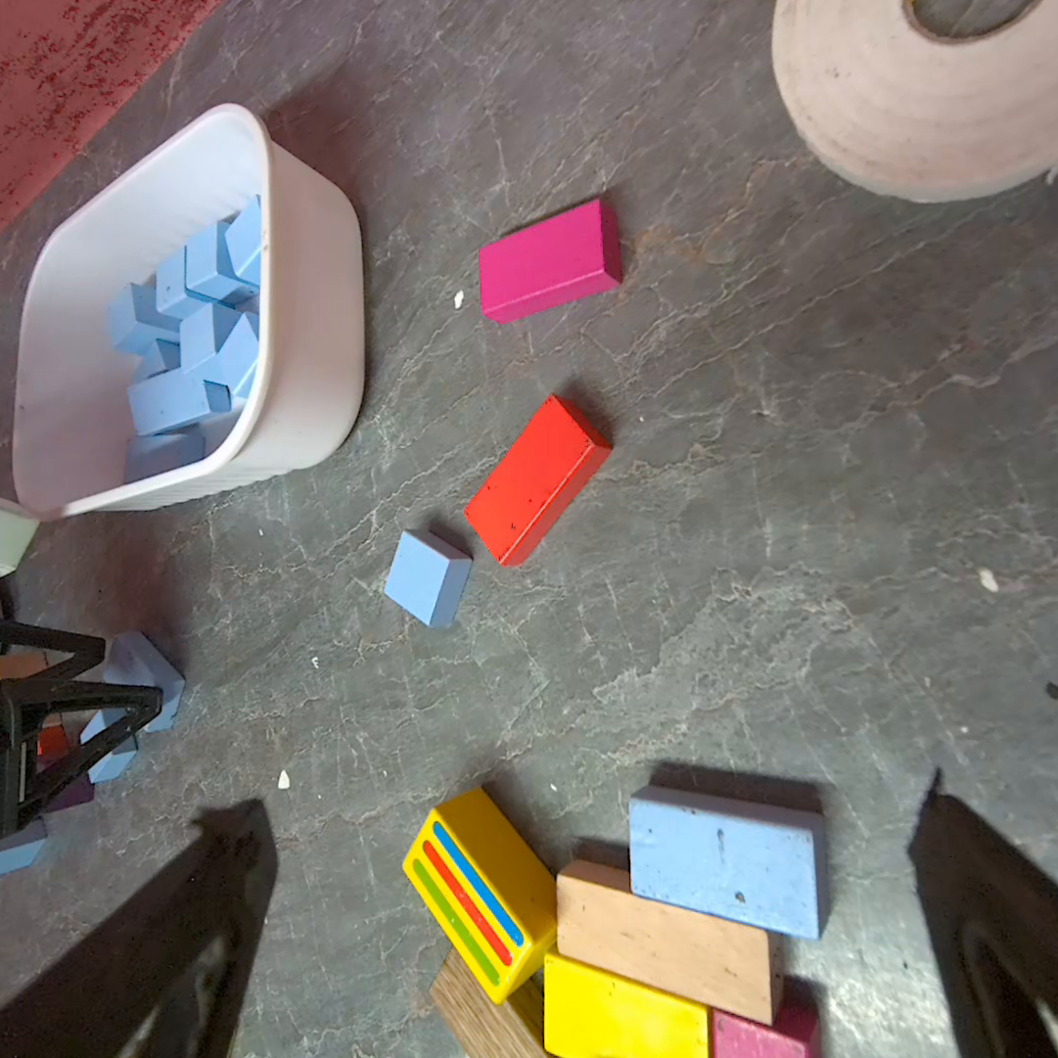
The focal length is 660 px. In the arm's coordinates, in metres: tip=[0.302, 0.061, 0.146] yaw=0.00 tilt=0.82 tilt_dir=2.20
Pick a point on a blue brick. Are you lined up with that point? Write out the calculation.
Blue brick: at (730, 859)
Spot straight below the gripper: (815, 713)
Offset right in the picture: about -0.023 m
Offset up in the picture: about -0.040 m
Picture right, in the arm's axes = (cos(yaw), sin(yaw)) = (cos(0.00), sin(0.00)) = (1.000, 0.000)
Picture up, in the arm's axes = (-sin(yaw), cos(yaw)) = (0.000, 1.000)
Move = offset right * picture right + offset up * picture up = -0.023 * (1.000, 0.000) + (-0.040) * (0.000, 1.000) = (-0.023, -0.040) m
Target = tip + move = (0.302, 0.061) + (-0.023, -0.040) = (0.279, 0.021) m
Length of the move = sqrt((-0.023)^2 + (-0.040)^2) = 0.046 m
Lined up (within 0.02 m)? 0.046 >= 0.02, so no
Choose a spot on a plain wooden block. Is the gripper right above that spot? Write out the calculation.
Plain wooden block: at (705, 957)
Spot straight below the gripper: (815, 713)
Offset right in the picture: about -0.033 m
Offset up in the picture: about -0.069 m
Picture right, in the arm's axes = (cos(yaw), sin(yaw)) = (cos(0.00), sin(0.00)) = (1.000, 0.000)
Picture up, in the arm's axes = (-sin(yaw), cos(yaw)) = (0.000, 1.000)
Move = offset right * picture right + offset up * picture up = -0.033 * (1.000, 0.000) + (-0.069) * (0.000, 1.000) = (-0.033, -0.069) m
Target = tip + move = (0.302, 0.061) + (-0.033, -0.069) = (0.269, -0.008) m
Length of the move = sqrt((-0.033)^2 + (-0.069)^2) = 0.076 m
Lined up (within 0.02 m)? 0.076 >= 0.02, so no
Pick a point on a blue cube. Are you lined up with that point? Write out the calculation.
Blue cube: at (431, 566)
Spot straight below the gripper: (815, 713)
Offset right in the picture: about -0.149 m
Offset up in the picture: about 0.044 m
Picture right, in the arm's axes = (cos(yaw), sin(yaw)) = (cos(0.00), sin(0.00)) = (1.000, 0.000)
Picture up, in the arm's axes = (-sin(yaw), cos(yaw)) = (0.000, 1.000)
Move = offset right * picture right + offset up * picture up = -0.149 * (1.000, 0.000) + 0.044 * (0.000, 1.000) = (-0.149, 0.044) m
Target = tip + move = (0.302, 0.061) + (-0.149, 0.044) = (0.153, 0.105) m
Length of the move = sqrt((-0.149)^2 + 0.044^2) = 0.155 m
Lined up (within 0.02 m)? 0.155 >= 0.02, so no
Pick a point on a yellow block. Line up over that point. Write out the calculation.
Yellow block: at (476, 871)
Spot straight below the gripper: (815, 713)
Offset right in the picture: about -0.111 m
Offset up in the picture: about -0.056 m
Picture right, in the arm's axes = (cos(yaw), sin(yaw)) = (cos(0.00), sin(0.00)) = (1.000, 0.000)
Picture up, in the arm's axes = (-sin(yaw), cos(yaw)) = (0.000, 1.000)
Move = offset right * picture right + offset up * picture up = -0.111 * (1.000, 0.000) + (-0.056) * (0.000, 1.000) = (-0.111, -0.056) m
Target = tip + move = (0.302, 0.061) + (-0.111, -0.056) = (0.191, 0.005) m
Length of the move = sqrt((-0.111)^2 + (-0.056)^2) = 0.124 m
Lined up already (within 0.02 m)? 0.124 >= 0.02, so no
